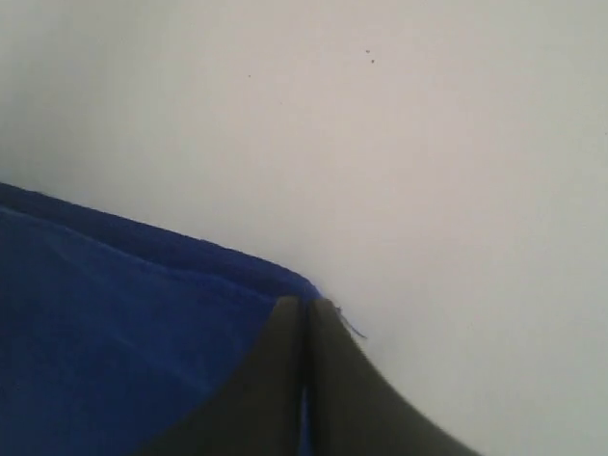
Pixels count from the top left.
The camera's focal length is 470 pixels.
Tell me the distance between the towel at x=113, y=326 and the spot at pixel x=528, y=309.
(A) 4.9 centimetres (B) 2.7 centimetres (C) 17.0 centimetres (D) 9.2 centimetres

(C)

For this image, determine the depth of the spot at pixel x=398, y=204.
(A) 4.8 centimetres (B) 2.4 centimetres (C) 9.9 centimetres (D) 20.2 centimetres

(D)

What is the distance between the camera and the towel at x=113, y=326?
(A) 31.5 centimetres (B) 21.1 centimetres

(B)

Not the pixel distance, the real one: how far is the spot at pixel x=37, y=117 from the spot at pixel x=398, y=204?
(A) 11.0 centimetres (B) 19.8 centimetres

(B)

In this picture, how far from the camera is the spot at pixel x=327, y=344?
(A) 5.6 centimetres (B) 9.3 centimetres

(B)

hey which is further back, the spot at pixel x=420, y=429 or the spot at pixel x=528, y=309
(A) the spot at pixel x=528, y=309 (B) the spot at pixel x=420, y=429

(A)

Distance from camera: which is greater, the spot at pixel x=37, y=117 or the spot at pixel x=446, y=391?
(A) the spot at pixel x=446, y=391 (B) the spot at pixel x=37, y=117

(B)

